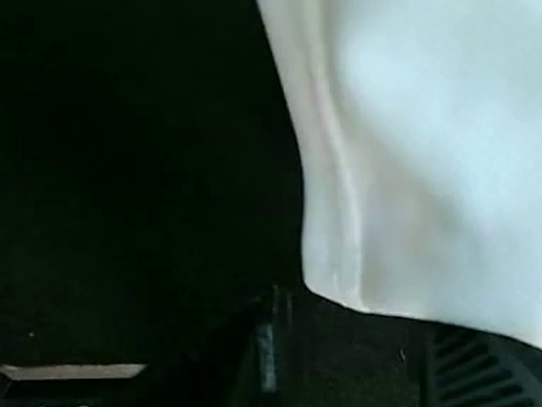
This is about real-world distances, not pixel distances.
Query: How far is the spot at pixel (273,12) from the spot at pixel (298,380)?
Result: about 10.4 cm
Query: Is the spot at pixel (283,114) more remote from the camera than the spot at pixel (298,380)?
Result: no
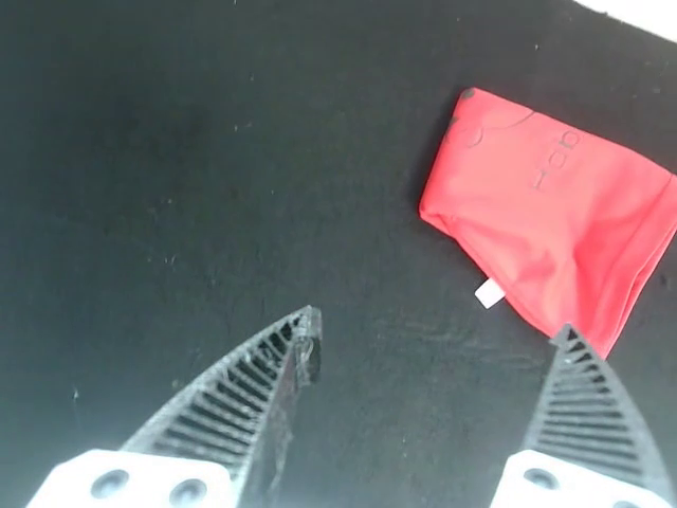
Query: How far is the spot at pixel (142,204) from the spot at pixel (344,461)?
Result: about 22.1 cm
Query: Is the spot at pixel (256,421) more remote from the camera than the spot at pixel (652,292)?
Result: no
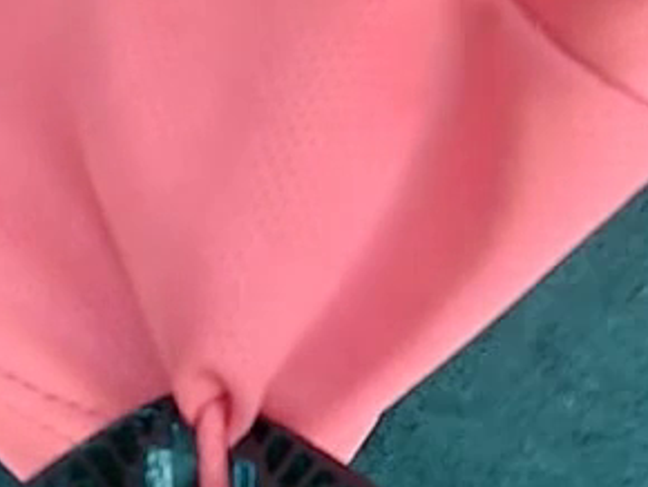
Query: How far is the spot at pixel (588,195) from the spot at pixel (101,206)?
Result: about 7.1 cm
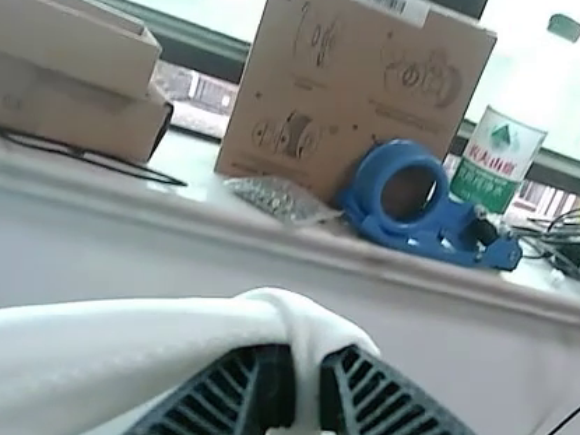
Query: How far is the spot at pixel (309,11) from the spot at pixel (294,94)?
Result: about 6.0 cm
